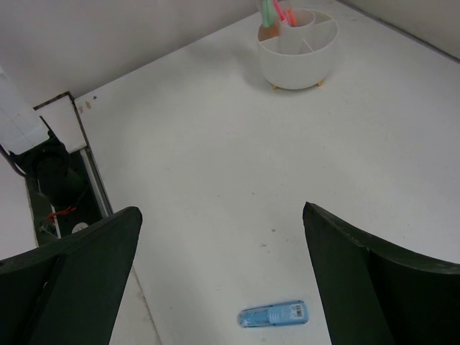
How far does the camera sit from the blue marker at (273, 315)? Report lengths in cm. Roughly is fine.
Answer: The camera is 35 centimetres from the blue marker at (273, 315).
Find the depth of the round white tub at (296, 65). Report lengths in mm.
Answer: Roughly 498 millimetres from the viewpoint.
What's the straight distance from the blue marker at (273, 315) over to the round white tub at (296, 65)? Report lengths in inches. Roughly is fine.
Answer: About 16 inches, straight-line.
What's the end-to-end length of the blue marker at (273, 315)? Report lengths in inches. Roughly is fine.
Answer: Approximately 3 inches.
